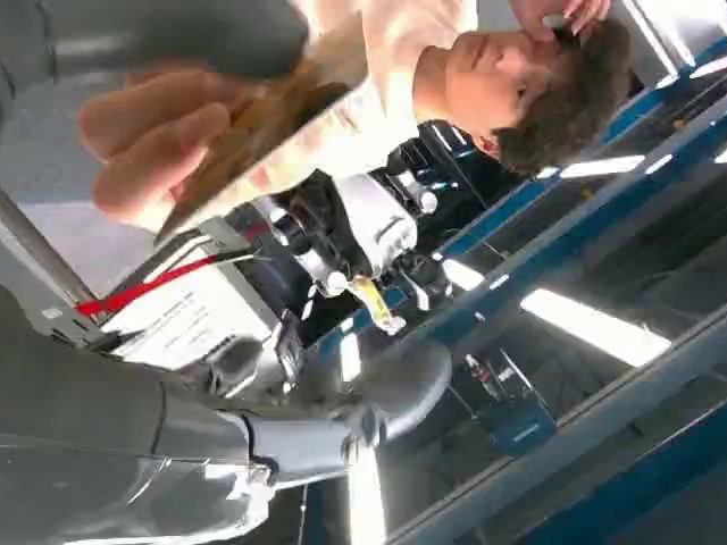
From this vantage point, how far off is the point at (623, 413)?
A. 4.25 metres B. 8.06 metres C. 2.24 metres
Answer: C
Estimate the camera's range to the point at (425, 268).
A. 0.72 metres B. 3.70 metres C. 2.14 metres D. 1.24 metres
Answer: C
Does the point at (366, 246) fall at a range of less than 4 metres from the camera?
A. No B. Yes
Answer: B
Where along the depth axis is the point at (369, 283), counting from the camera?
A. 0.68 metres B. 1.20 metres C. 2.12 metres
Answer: C
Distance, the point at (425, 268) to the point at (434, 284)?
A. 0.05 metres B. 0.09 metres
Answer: B
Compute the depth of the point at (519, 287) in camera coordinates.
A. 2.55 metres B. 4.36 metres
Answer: B
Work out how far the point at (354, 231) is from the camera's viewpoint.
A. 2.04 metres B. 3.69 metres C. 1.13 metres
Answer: A
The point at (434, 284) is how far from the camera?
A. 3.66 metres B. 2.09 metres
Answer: B
